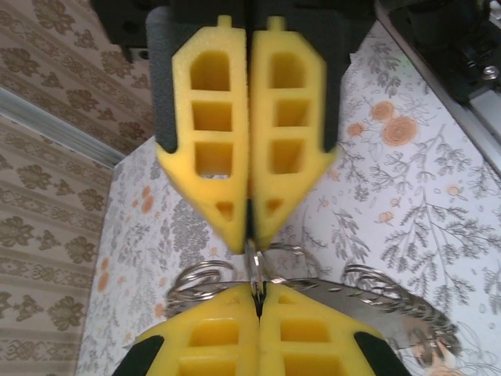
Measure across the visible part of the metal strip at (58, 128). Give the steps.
Physical size: about 5.4 cm
Opposite edges: (53, 140), (63, 121)
Apparent size = sqrt((63 - 53)^2 + (140 - 121)^2) = 21 px
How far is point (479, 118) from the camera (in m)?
0.309
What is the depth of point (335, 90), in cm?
8.7
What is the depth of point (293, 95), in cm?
8.5
